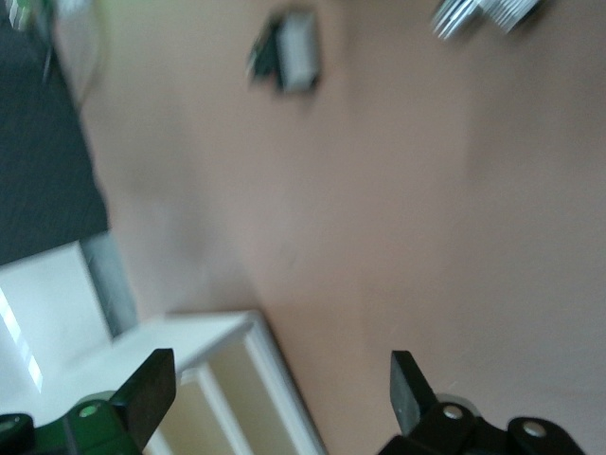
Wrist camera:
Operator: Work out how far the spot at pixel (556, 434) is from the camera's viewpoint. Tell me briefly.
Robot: I'd say 9.3 centimetres.
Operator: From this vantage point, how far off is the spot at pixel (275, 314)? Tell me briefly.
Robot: Maybe 42.5 centimetres.
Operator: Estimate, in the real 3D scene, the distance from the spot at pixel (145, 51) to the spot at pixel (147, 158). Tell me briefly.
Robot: Roughly 14.5 centimetres.
